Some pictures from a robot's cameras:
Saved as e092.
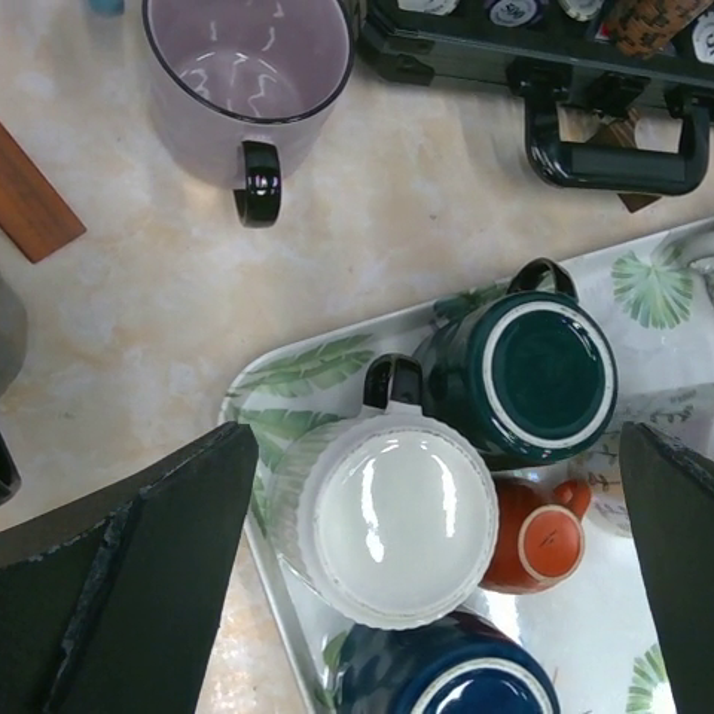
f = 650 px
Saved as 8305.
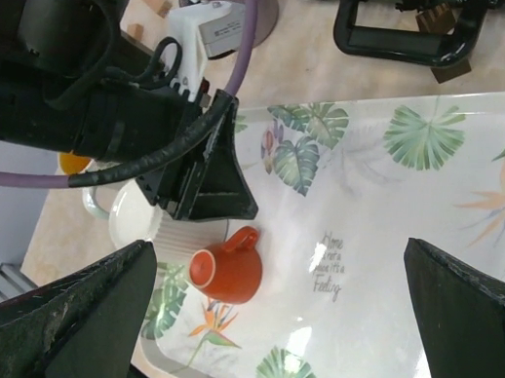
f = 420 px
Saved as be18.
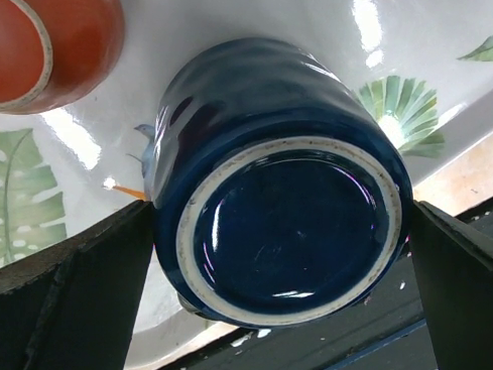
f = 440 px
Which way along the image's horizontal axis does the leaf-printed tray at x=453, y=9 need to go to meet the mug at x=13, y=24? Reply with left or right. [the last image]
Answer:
Left.
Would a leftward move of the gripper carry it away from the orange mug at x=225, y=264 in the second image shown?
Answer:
Nope.
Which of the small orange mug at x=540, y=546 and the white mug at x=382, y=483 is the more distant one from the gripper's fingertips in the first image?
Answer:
The small orange mug.
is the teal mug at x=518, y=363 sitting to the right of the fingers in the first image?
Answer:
Yep.
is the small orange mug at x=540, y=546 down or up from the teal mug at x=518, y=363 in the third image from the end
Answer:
Down.
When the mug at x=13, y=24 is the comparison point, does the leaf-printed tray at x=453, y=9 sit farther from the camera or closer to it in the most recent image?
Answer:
Farther.
